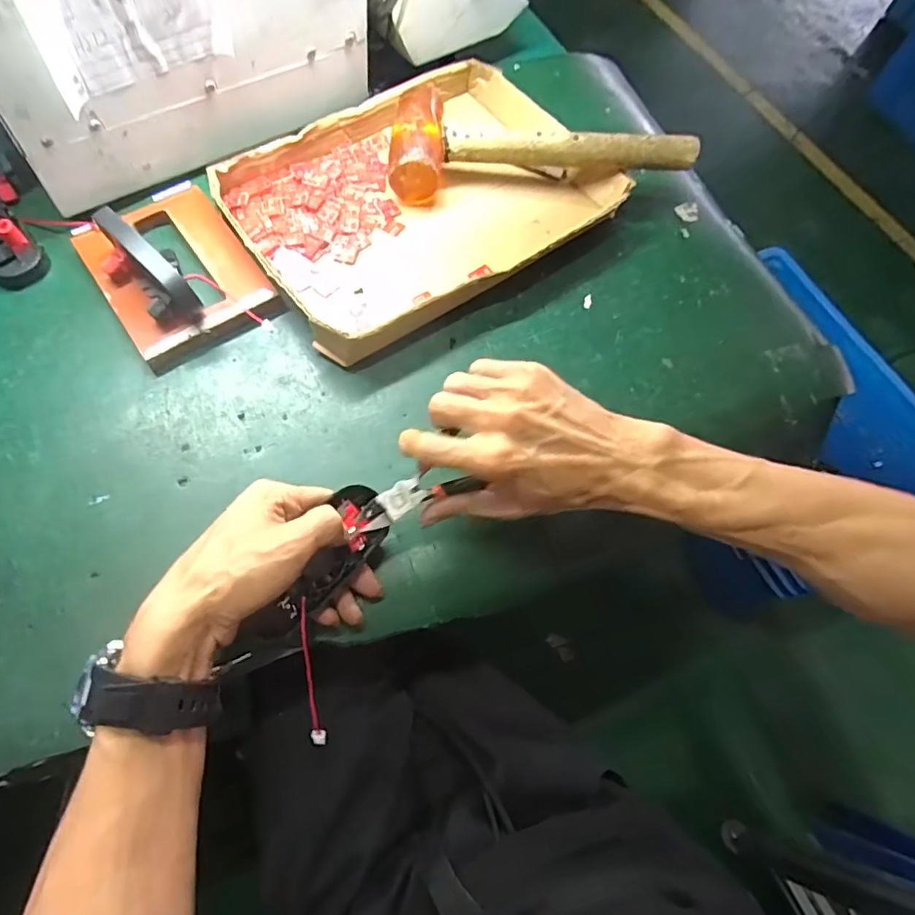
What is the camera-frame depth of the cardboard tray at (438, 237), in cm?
51.5
